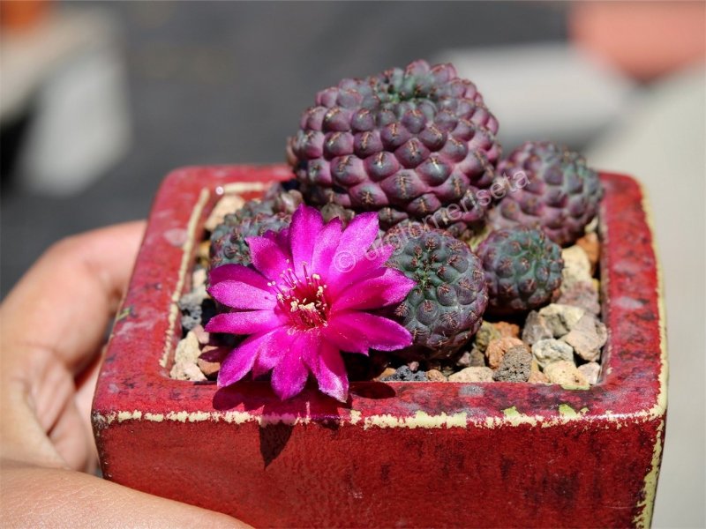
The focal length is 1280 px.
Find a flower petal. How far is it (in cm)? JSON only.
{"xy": [372, 330], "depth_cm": 24.3}
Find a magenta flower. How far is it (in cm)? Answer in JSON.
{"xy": [308, 302], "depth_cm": 25.7}
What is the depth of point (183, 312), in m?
0.285
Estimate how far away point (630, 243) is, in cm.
29.2
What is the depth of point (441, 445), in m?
0.250
